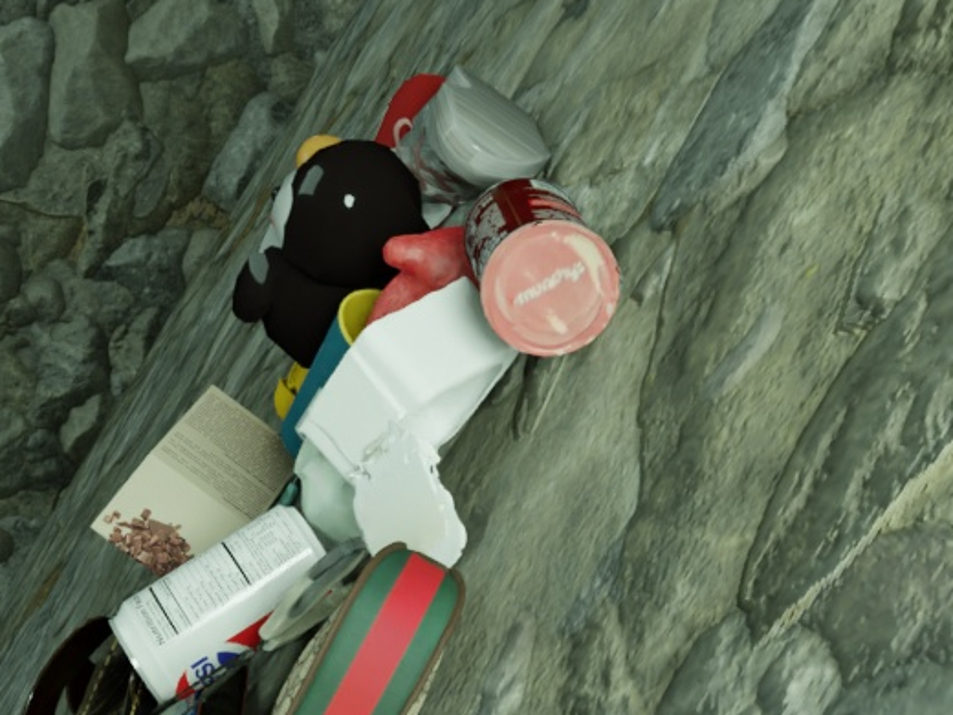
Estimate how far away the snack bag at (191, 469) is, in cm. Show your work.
Edge pixels: (262, 420), (138, 562)
Real size ≈ 14.3 cm
Apparent size = √((262 - 138)² + (562 - 420)²) = 189 px
Focal length ≈ 1680 px
Distance from the camera = focal length × real size / apparent size = 1680 × 14.3 / 189 = 127.1 cm
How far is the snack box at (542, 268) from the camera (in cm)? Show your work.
Edge pixels: (540, 180), (540, 357)
Real size ≈ 9.6 cm
Apparent size = 357 - 180 = 177 px
Distance from the camera = focal length × real size / apparent size = 1680 × 9.6 / 177 = 91.1 cm
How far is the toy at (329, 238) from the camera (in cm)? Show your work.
Edge pixels: (398, 157), (264, 332)
Real size ≈ 15.5 cm
Apparent size = √((398 - 264)² + (332 - 157)²) = 220 px
Distance from the camera = focal length × real size / apparent size = 1680 × 15.5 / 220 = 118.4 cm
